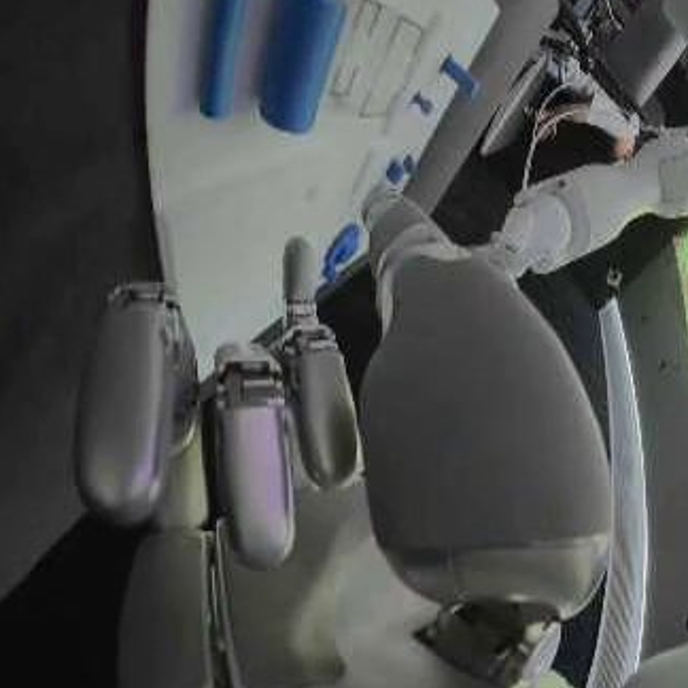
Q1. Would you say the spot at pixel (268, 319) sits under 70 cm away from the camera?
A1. Yes

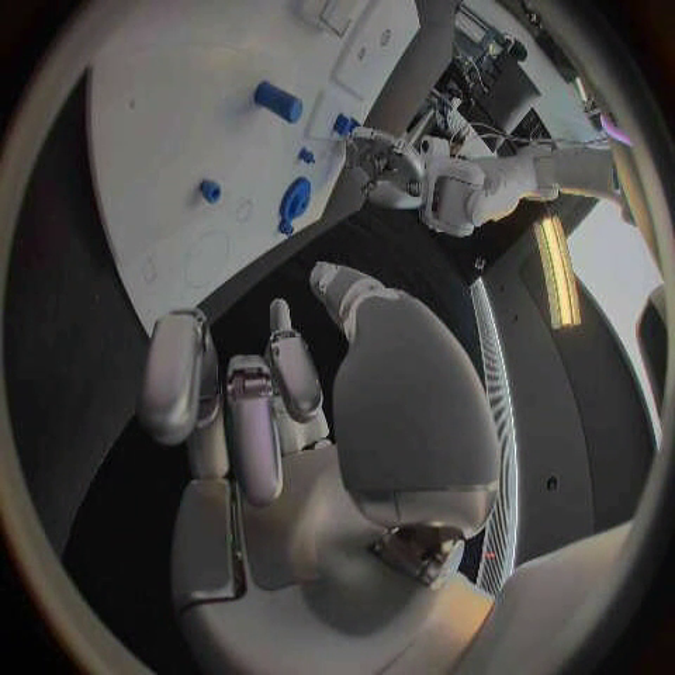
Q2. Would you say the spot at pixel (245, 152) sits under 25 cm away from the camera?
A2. Yes

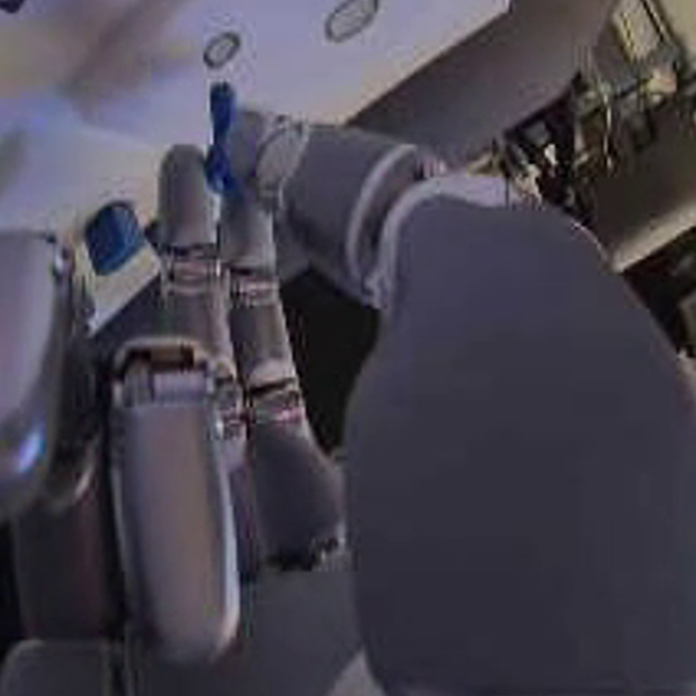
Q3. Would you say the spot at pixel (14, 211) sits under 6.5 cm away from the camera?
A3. No

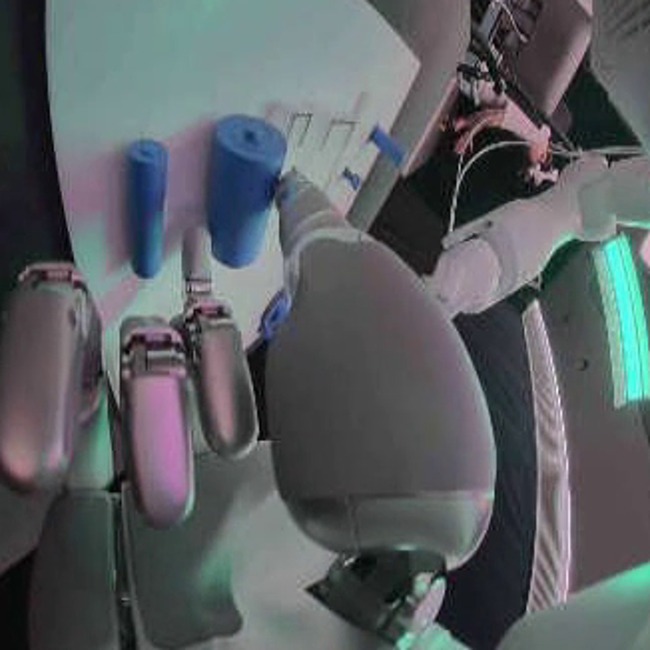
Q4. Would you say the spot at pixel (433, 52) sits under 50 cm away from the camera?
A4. Yes

